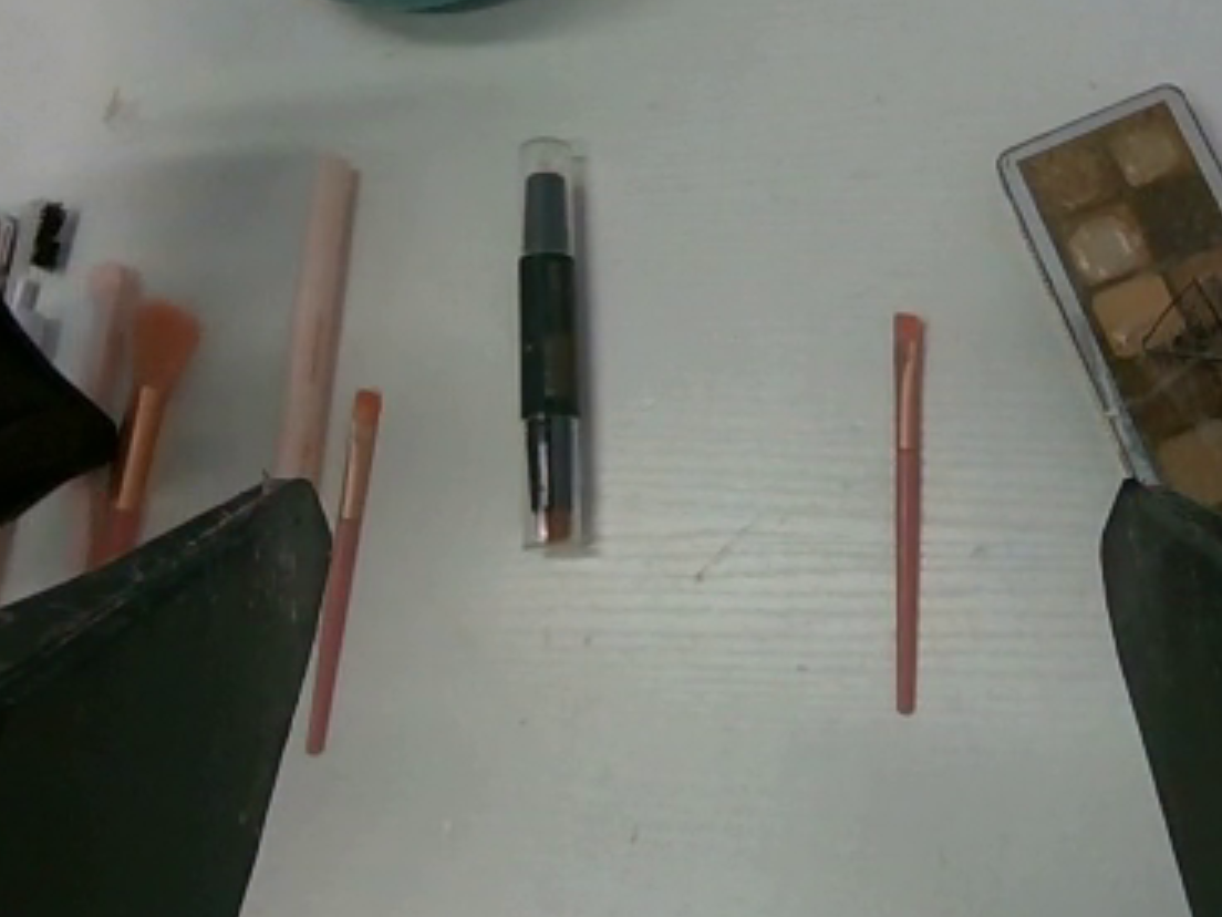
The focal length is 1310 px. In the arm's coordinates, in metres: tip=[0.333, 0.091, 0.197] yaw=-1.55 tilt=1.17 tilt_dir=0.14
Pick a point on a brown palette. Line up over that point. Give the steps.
Brown palette: pixel (1200, 333)
Going straight down, the gripper lands at: (939, 633)
Gap right in the picture: about 0.071 m
Gap up in the picture: about 0.072 m
Picture right, in the arm's axes = (cos(yaw), sin(yaw)) = (cos(-1.55), sin(-1.55)) = (0.021, -1.000)
Picture up, in the arm's axes = (-sin(yaw), cos(yaw)) = (1.000, 0.021)
Move = gap right * picture right + gap up * picture up = 0.071 * (0.021, -1.000) + 0.072 * (1.000, 0.021) = (0.073, -0.069) m
Goal = tip + move = (0.333, 0.091) + (0.073, -0.069) = (0.406, 0.022) m
Length of the move = sqrt(0.073^2 + (-0.069)^2) = 0.100 m
Lined up before the move (within 0.02 m)? 0.100 >= 0.02, so no
